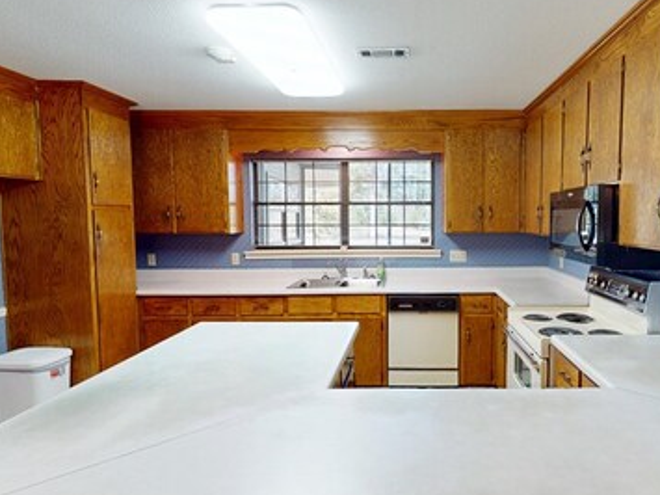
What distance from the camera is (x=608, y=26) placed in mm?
1861

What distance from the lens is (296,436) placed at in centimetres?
116

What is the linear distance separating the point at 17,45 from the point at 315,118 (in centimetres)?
184

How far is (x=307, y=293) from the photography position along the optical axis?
3.64m

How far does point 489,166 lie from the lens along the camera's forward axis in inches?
142

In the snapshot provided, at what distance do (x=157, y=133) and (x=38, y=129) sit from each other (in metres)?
0.84

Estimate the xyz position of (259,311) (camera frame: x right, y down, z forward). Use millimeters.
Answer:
(-501, 496, 3739)

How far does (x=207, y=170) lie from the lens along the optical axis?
3.97 meters

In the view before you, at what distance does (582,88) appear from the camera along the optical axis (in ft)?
7.55

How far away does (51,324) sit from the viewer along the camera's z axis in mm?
3459

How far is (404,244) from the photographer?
421cm

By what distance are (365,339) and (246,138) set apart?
1.88m

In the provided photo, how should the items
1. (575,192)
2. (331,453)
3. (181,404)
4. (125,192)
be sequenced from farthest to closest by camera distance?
(125,192) → (575,192) → (181,404) → (331,453)

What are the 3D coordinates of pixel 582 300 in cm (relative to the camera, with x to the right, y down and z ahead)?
(169, 35, 282)

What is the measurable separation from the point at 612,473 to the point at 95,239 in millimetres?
3357

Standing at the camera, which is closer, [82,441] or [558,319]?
[82,441]

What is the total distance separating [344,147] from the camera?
3854 millimetres

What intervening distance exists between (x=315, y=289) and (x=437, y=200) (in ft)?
4.46

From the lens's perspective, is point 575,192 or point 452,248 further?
point 452,248

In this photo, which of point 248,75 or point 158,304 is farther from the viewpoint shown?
point 158,304

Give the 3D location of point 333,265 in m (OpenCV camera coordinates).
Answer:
(0.07, 0.16, 4.23)

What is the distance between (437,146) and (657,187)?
2.26 m

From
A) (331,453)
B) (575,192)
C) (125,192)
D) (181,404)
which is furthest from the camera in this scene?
(125,192)
